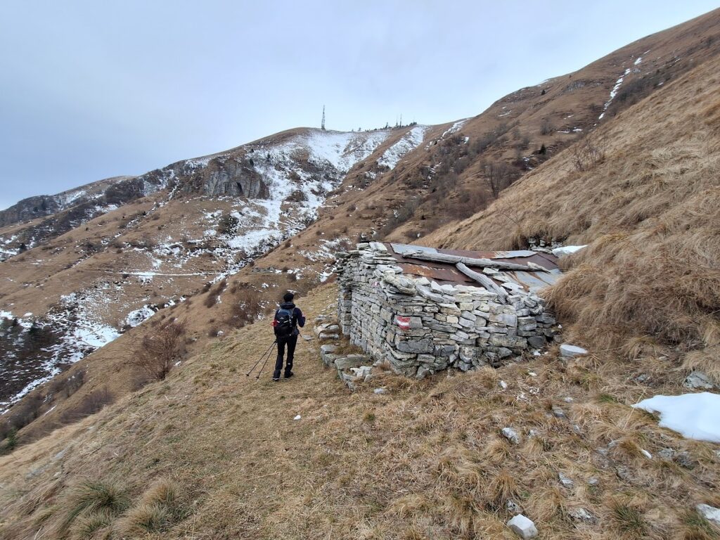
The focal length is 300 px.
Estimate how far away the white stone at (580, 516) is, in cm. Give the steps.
Edges: (569, 511), (595, 520)
True size ~ 28.4 cm
Size in the image = sqrt((595 - 569)**2 + (520 - 511)**2) = 28 px
Distance = focal length * true size / size in the image = 300 * 28.4 / 28 = 304.3 cm
